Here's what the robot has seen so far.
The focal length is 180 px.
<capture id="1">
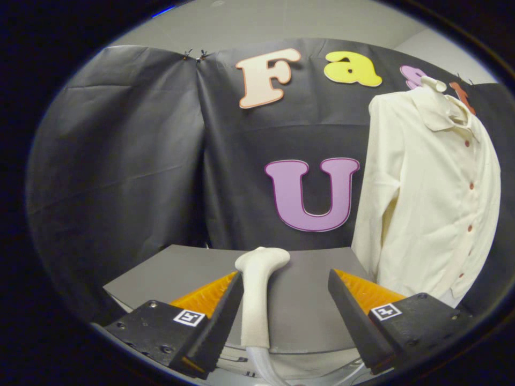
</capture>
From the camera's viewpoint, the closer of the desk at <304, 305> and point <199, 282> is the desk at <304, 305>.
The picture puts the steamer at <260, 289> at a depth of two hundred twenty millimetres.
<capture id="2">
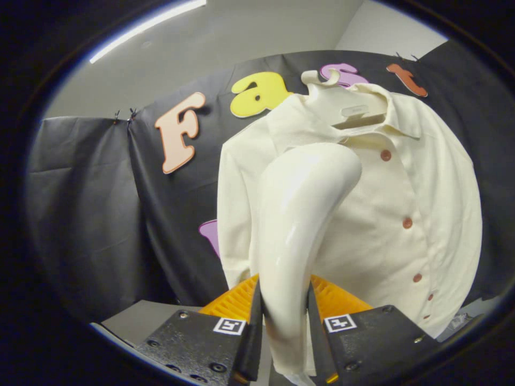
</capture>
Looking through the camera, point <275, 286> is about ninety-five millimetres away.
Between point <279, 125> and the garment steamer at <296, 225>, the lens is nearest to the garment steamer at <296, 225>.
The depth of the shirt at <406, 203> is one hundred fifty-five millimetres.
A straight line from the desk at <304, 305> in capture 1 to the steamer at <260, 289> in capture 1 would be seventy-six millimetres long.
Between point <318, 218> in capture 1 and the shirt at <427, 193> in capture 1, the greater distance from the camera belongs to point <318, 218> in capture 1.
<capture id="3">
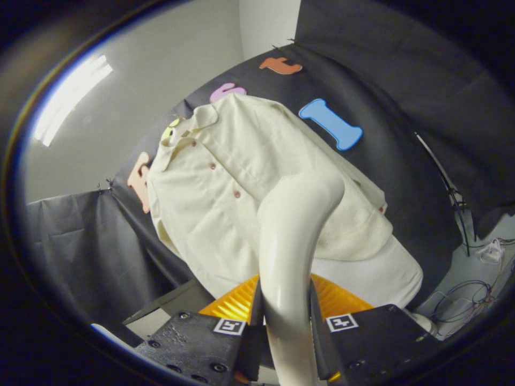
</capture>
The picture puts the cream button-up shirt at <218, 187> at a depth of three hundred fifty-seven millimetres.
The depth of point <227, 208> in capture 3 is three hundred forty-two millimetres.
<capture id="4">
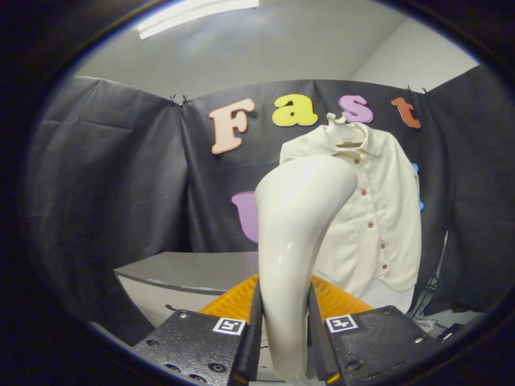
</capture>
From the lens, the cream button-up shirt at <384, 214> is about three hundred ninety-nine millimetres away.
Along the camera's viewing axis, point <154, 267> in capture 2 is five hundred ninety-two millimetres out.
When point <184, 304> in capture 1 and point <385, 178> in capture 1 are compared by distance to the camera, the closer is point <184, 304> in capture 1.
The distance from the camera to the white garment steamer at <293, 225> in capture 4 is one hundred millimetres.
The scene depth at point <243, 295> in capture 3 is one hundred millimetres.
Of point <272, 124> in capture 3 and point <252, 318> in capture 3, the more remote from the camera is point <272, 124> in capture 3.
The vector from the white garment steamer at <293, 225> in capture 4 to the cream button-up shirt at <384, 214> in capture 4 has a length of four hundred fifty-one millimetres.
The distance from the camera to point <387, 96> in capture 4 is seven hundred sixteen millimetres.
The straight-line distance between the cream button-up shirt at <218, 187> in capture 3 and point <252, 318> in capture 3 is three hundred eight millimetres.
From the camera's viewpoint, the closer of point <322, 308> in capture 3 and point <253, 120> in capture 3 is point <322, 308> in capture 3.
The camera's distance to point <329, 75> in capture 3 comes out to six hundred forty-three millimetres.
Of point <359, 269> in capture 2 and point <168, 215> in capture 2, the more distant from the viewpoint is point <168, 215> in capture 2.
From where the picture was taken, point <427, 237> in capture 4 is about five hundred seventy-seven millimetres away.
